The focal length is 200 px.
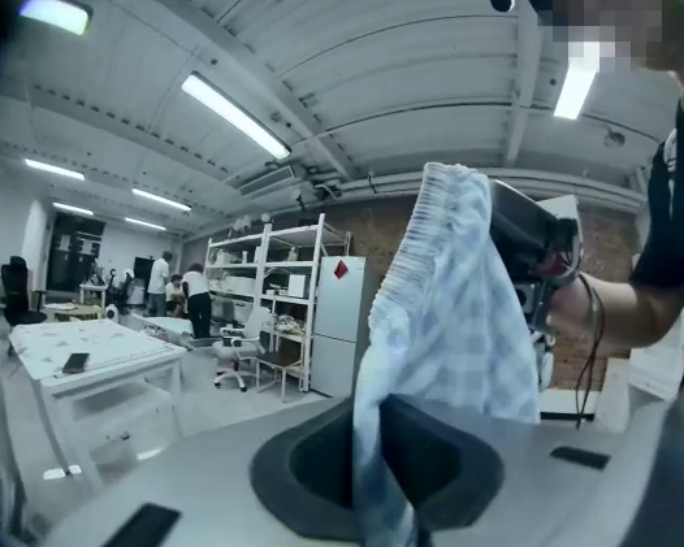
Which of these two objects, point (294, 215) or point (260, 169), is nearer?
point (260, 169)

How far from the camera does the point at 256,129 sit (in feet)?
5.327

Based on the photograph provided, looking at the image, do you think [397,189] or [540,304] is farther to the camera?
[397,189]

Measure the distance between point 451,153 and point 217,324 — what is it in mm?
4146

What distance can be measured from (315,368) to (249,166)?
294.1 cm

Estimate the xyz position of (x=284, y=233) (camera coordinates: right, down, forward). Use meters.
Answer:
(-0.765, -0.537, 2.581)

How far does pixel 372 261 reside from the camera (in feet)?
8.436

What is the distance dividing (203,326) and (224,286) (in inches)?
29.62

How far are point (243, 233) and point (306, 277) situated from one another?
1861 mm

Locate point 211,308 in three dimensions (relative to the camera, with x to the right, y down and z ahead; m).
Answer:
(-2.064, 0.500, 2.812)

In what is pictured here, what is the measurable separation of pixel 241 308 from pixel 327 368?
162.1 centimetres

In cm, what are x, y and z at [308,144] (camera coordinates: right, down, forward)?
(-44.7, -163.0, 230.5)

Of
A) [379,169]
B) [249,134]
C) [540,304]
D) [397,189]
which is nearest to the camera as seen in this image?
[540,304]

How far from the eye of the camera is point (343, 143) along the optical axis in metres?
2.226

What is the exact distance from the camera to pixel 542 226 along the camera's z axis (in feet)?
0.349

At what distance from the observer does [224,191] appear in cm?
359.7

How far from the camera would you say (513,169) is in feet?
4.778

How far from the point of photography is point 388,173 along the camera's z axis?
2.655 metres

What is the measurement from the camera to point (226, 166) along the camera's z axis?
286.0 centimetres

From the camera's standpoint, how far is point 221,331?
2180mm

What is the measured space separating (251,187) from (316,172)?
1.091 metres

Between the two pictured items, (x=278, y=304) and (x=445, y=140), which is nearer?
(x=445, y=140)

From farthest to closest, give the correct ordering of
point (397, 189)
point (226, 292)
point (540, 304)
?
point (226, 292)
point (397, 189)
point (540, 304)
